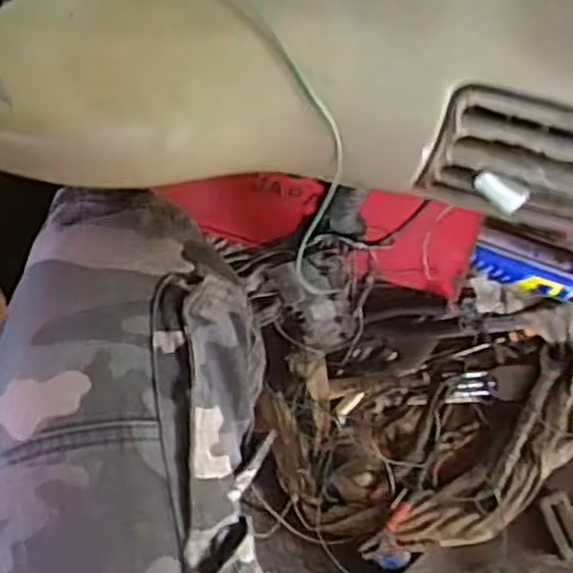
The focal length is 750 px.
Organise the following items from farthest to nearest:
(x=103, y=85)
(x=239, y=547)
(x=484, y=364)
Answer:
1. (x=484, y=364)
2. (x=239, y=547)
3. (x=103, y=85)

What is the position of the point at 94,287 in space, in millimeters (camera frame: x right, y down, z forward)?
(-103, 1, 390)

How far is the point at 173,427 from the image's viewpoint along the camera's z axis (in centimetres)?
38.3

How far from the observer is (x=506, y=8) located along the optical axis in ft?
1.093

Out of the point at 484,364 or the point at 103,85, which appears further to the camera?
the point at 484,364

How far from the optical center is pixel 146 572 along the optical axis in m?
0.361

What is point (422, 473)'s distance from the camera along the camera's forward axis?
879 millimetres

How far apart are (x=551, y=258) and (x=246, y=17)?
2.256 ft

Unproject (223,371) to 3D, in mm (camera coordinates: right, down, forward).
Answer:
(-38, 49, 432)

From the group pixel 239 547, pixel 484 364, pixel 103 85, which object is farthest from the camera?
pixel 484 364

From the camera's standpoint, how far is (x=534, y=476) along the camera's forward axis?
92.0 cm

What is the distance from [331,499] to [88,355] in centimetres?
54.9

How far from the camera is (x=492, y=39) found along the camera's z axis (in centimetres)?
33.2

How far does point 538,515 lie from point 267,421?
0.335 m

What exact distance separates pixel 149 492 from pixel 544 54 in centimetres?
26.5

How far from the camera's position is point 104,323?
385 millimetres

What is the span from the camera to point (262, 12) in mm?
312

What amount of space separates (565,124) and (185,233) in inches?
8.17

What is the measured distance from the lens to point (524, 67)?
13.12 inches

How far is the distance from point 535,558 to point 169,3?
81.9 centimetres

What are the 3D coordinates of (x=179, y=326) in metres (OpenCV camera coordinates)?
(-0.058, 0.021, 0.393)
